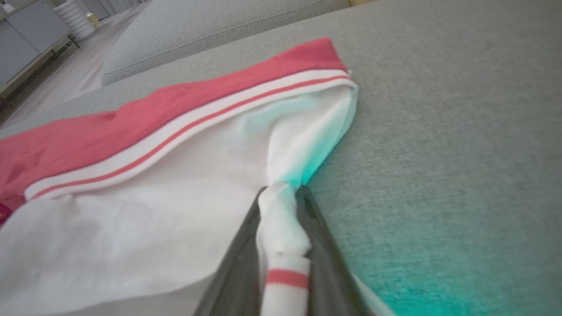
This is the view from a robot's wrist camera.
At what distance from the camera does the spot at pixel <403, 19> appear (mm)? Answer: 170 millimeters.
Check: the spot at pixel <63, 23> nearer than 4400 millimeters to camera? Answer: Yes
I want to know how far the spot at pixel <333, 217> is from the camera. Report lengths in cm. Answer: Maybe 9.0 centimeters.
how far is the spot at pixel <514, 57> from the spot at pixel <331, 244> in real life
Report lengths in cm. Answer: approx 15.7 centimeters
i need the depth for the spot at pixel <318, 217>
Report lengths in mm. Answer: About 81 millimeters.
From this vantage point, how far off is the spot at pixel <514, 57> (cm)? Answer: Depth: 11.7 centimeters.
